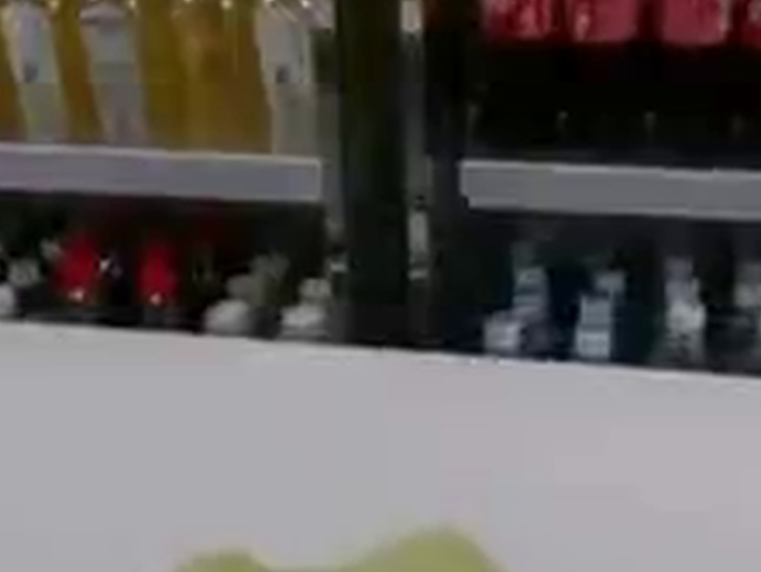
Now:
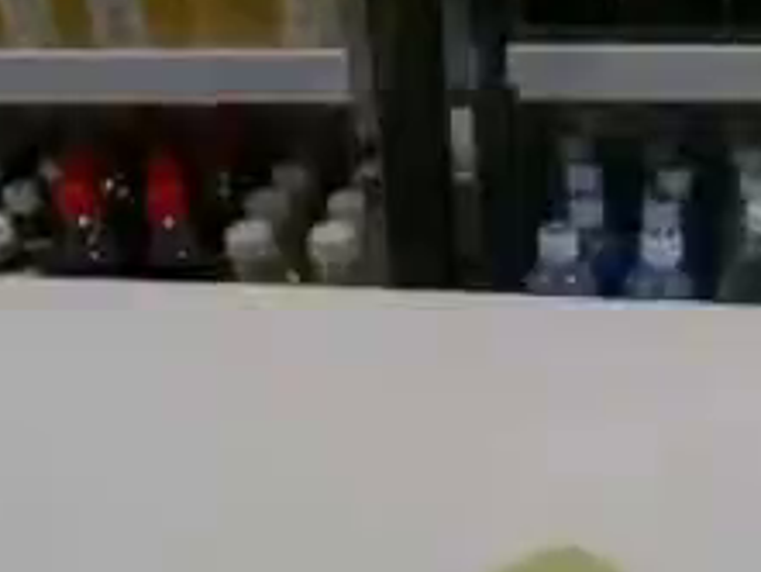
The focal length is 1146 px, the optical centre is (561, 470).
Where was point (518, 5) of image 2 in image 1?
[472, 127]
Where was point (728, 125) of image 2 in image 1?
[659, 239]
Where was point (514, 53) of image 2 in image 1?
[466, 167]
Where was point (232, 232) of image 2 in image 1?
[214, 311]
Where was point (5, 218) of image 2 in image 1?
[8, 290]
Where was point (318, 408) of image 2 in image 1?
[271, 429]
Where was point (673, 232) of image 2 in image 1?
[604, 326]
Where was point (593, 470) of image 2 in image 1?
[469, 477]
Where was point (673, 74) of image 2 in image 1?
[603, 191]
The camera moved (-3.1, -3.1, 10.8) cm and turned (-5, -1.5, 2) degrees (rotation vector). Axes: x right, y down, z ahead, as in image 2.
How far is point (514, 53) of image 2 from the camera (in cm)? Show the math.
Match in image 1: (466, 167)
Lens distortion: small
Without the rotation = (466, 167) rotated by (5, 1.5, -2) degrees = (481, 61)
Shift in x = 481 - 514 = -33 px
Pixels from centre = 481 - 561 = -80 px
Depth = (focal length * move right - pixels from centre * move ahead) / shift = (1146 * (-3.1) - (-80) * 10.8) / (-33) = (-3552.6 - (-864)) / (-33) = -2688.6 / (-33) = 81.5 cm
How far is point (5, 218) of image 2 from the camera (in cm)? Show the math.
Match in image 1: (8, 290)
Lens distortion: small
Without the rotation = (8, 290) rotated by (5, 1.5, -2) degrees = (28, 208)
Shift in x = 28 - 5 = 23 px
Pixels from centre = 28 - 561 = -533 px
Depth = (focal length * move right - pixels from centre * move ahead) / shift = (1146 * (-3.1) - (-533) * 10.8) / 23 = (-3552.6 - (-5756.4)) / 23 = 2203.8 / 23 = 95.8 cm
